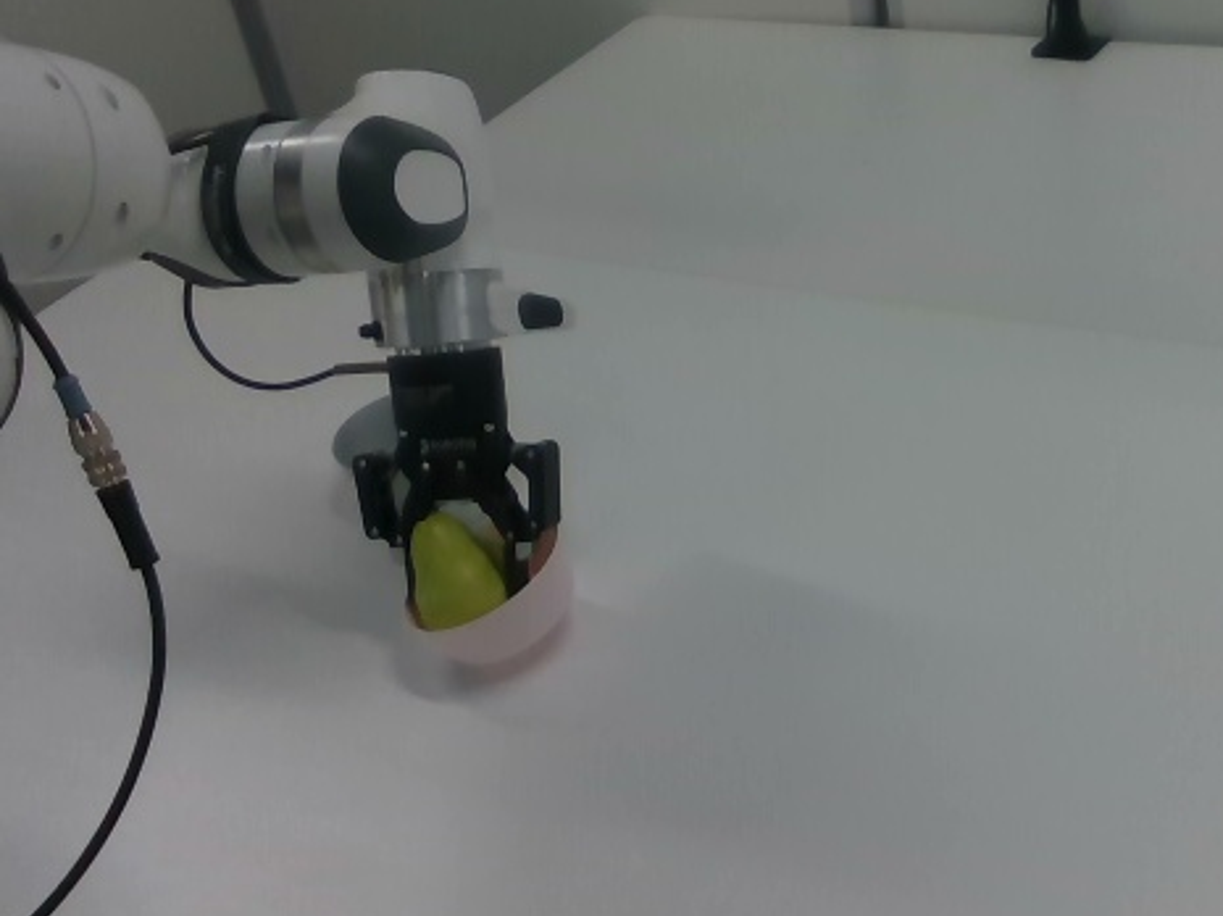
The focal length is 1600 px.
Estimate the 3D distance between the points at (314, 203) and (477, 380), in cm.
17.1
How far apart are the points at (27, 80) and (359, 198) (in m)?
0.249
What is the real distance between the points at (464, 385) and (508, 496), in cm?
8.6
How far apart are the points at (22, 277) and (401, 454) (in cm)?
37.1
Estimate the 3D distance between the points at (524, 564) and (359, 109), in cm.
31.7
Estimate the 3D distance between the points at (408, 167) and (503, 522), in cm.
25.0
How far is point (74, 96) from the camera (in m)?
0.725
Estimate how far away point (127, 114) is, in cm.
75.0
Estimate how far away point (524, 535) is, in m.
1.074
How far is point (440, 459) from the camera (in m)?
1.079
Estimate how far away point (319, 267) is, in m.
0.978
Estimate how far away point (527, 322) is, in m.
1.078
